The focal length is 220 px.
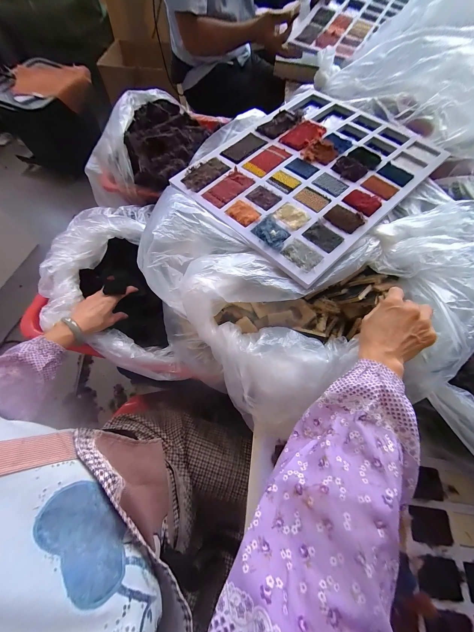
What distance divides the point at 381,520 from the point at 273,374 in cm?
17.4

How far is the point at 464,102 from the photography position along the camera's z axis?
443 millimetres

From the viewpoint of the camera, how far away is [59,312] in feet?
1.305

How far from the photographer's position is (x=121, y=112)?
21.76 inches

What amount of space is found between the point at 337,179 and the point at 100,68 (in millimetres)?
1958

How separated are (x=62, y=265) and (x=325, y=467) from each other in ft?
1.723

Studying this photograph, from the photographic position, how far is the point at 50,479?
170mm

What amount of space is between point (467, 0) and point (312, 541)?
989 millimetres

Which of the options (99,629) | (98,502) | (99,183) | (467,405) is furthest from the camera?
(99,183)

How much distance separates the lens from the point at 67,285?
43.6 centimetres

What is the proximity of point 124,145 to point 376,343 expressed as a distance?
713 mm

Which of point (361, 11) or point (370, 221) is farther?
point (361, 11)

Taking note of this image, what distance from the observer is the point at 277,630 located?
119 mm

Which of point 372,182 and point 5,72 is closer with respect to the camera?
point 372,182

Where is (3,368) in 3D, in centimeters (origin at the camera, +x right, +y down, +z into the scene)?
(-34.0, 7.7, 32.2)

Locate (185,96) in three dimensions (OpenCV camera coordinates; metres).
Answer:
(-0.255, -1.093, 1.102)

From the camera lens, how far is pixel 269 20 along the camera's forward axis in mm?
705

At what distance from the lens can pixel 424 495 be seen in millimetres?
323

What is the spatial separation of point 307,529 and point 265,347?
17.9 centimetres

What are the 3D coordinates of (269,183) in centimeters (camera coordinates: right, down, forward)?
(6.0, -24.3, 40.6)

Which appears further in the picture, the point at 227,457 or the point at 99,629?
the point at 227,457

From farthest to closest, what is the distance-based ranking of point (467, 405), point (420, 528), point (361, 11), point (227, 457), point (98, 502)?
1. point (361, 11)
2. point (227, 457)
3. point (420, 528)
4. point (467, 405)
5. point (98, 502)

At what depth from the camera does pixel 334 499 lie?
16.3 centimetres
